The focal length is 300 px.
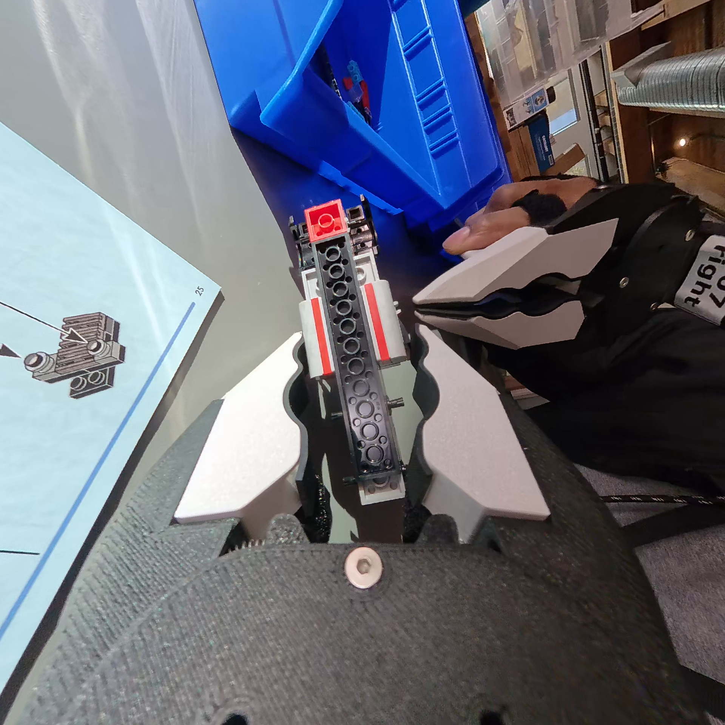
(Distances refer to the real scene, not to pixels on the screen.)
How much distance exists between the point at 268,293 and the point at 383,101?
271mm

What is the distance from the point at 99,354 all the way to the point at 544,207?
20.1cm

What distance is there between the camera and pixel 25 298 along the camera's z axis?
0.080 m

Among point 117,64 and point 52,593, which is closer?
point 52,593

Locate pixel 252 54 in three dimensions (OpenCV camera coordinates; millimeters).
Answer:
(-49, -136, 135)

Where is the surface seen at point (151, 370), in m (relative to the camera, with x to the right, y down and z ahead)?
(-0.069, 0.003, 0.100)

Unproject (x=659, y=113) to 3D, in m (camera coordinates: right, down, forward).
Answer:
(4.845, -4.052, 4.956)

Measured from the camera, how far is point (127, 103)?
115 mm

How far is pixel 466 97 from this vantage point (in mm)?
266

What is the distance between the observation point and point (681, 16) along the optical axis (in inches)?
164.17

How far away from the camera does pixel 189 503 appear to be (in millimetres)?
64

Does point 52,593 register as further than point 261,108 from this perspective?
No

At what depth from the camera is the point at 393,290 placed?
274 mm

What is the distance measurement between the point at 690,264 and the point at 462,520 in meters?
0.213

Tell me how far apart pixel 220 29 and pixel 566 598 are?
240 millimetres

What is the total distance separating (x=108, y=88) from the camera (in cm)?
11.0

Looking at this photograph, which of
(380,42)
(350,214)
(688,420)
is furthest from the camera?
(380,42)

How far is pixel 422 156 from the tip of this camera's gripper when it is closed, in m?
0.229

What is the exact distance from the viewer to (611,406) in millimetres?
305

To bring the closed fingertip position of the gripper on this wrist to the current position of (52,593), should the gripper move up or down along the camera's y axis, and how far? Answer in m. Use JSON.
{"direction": "down", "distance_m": 0.070}

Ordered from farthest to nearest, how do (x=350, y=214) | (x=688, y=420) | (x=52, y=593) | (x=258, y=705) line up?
(x=688, y=420) → (x=350, y=214) → (x=52, y=593) → (x=258, y=705)

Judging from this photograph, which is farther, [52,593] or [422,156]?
[422,156]

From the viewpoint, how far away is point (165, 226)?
116mm

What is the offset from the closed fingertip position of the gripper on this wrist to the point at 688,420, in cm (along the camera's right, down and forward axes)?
(28.5, 6.7, 11.4)

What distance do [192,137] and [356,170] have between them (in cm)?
9.0

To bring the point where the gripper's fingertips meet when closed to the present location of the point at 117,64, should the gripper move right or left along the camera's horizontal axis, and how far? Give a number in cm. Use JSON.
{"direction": "left", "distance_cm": 9.3}

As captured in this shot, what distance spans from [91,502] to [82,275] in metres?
0.065
